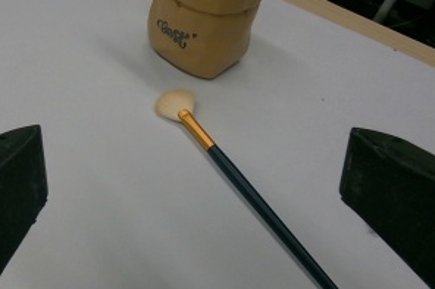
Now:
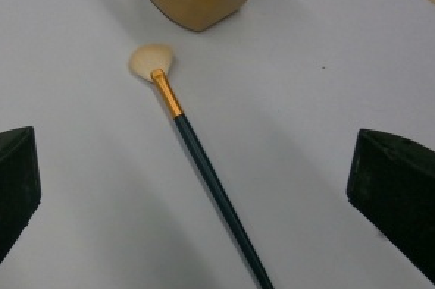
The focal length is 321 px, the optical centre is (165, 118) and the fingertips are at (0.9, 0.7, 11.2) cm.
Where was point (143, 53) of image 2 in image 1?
[168, 97]
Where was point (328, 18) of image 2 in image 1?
[314, 62]
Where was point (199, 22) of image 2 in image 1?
[211, 70]
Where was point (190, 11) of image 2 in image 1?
[203, 60]
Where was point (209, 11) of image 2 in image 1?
[220, 59]
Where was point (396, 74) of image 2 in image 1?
[382, 100]
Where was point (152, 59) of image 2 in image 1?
[177, 101]
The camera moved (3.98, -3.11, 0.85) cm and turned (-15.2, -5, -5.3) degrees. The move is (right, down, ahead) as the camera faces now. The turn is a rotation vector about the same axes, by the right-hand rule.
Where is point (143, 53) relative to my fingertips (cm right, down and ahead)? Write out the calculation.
Match in image 1: (168, 97)
Lens distortion: small
Without the rotation = (168, 97) rotated by (15.2, 5, 5.3) degrees = (203, 9)
Disparity in x = 203 − 143 = 60 px
Pixels from centre = 203 − 165 = 38 px
Depth = (focal length × move right − pixels from centre × move ahead) ÷ disparity = (321 × 3.98 − 38 × 0.85) ÷ 60 = (1277.58 − 32.3) ÷ 60 = 1245.28 ÷ 60 = 20.8 cm
Right of the camera = (x − centre x) × depth ÷ focal length = (143 − 165) × 20.8 ÷ 321 = -1.4 cm
Down from the camera = (y − centre y) × depth ÷ focal length = (53 − 118) × 20.8 ÷ 321 = -4.2 cm
Offset = (right, down, depth) − fingertips = (-1.4, -4.2, 20.8) − (0.9, 0.7, 11.2) = (-2.3, -4.9, 9.6) cm
Would closing now pinch that exact spot? no
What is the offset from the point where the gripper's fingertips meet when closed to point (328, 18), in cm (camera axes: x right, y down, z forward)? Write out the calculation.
Match in image 1: (314, 62)
Lens distortion: small
Without the rotation = (314, 62) rotated by (15.2, 5, 5.3) degrees = (374, -20)
Disparity in x = 374 − 328 = 46 px
Pixels from centre = 374 − 165 = 209 px
Depth = (focal length × move right − pixels from centre × move ahead) ÷ disparity = (321 × 3.98 − 209 × 0.85) ÷ 46 = (1277.58 − 177.65) ÷ 46 = 1099.93 ÷ 46 = 23.9 cm
Right of the camera ≈ 12.3 cm
Down from the camera ≈ -7.5 cm
Offset = (right, down, depth) − fingertips = (12.3, -7.5, 23.9) − (0.9, 0.7, 11.2) = (11.4, -8.2, 12.7) cm
Would closing now pinch that exact spot? no
